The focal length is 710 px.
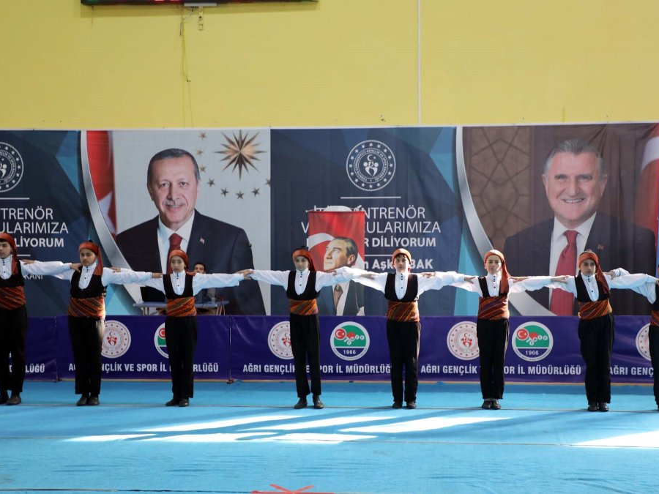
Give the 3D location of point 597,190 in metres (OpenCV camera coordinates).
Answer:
(3.59, -0.76, 9.53)

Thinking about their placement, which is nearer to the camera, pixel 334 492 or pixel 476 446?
pixel 334 492

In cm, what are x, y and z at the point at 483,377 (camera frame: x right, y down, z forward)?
(163, 138, 754)

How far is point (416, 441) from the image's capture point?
19.9 feet

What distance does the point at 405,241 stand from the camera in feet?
32.2

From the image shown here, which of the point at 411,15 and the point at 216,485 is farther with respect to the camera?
the point at 411,15

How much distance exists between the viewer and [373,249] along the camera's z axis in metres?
9.90

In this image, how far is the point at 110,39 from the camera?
10502mm

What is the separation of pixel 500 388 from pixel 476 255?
2.65 m

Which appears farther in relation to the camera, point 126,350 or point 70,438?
point 126,350

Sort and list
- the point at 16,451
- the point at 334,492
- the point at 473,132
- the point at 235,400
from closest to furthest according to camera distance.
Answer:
the point at 334,492 → the point at 16,451 → the point at 235,400 → the point at 473,132

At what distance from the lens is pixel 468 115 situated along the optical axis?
400 inches

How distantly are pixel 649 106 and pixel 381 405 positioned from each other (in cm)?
581

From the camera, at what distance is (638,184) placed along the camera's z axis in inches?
372

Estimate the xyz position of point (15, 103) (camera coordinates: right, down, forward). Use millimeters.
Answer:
(-4685, -2143, 10648)

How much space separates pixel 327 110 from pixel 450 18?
2.17m

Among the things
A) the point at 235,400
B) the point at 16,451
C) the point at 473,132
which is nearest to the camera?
the point at 16,451

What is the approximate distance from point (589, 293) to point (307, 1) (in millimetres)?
5810

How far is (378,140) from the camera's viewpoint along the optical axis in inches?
387

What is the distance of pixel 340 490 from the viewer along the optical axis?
15.5ft

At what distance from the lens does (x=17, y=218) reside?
10.2 m

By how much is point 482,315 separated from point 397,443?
2.12 metres

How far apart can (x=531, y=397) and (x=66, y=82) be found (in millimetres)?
7868
